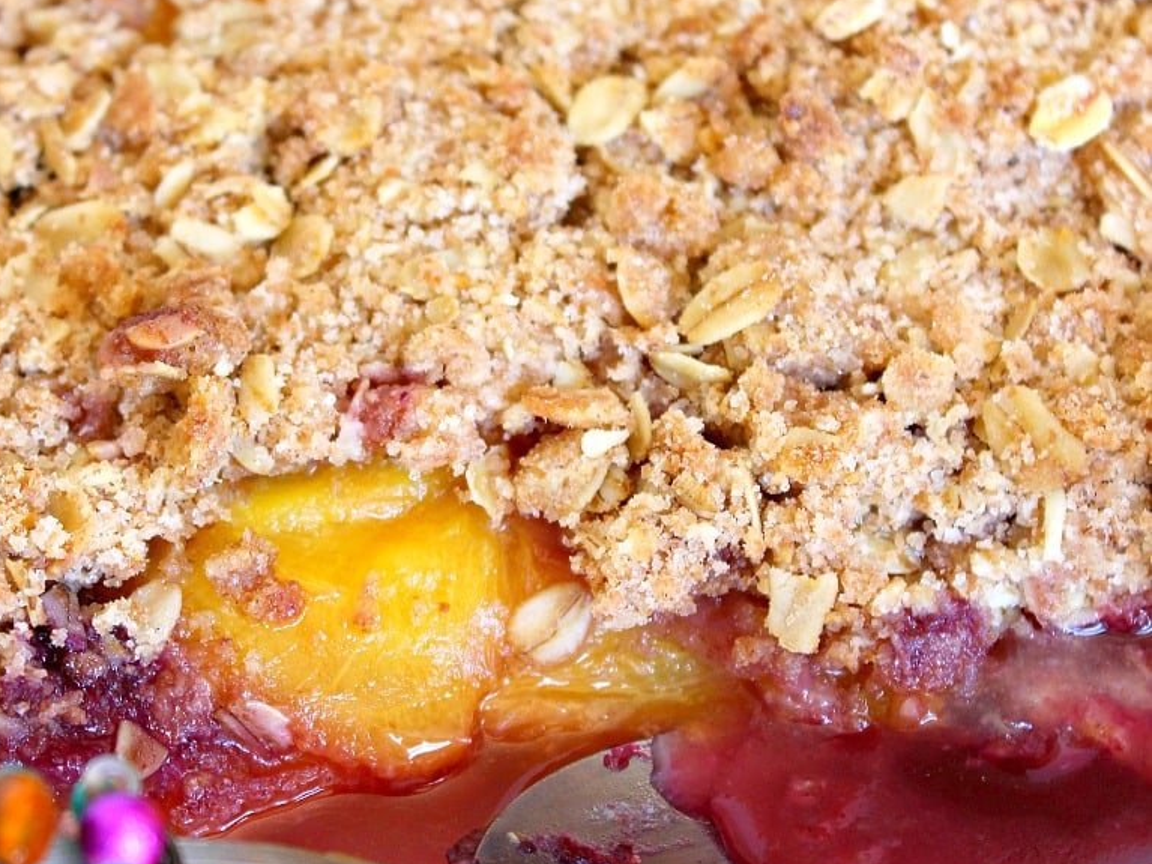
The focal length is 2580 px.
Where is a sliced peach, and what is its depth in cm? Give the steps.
Position in the image: (415, 625)
Edges: (188, 556), (714, 703)
Span in the image = √((714 − 188)² + (703 − 556)²) = 546 px
Physical span ≈ 5.5 cm
Distance from the camera = focal length × physical span ÷ span in the image = 2580 × 5.5 ÷ 546 = 26.0 cm
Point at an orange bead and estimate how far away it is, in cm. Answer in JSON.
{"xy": [11, 821], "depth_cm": 20.6}
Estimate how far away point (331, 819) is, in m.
0.262
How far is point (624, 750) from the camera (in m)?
0.264
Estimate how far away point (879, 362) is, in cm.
26.0
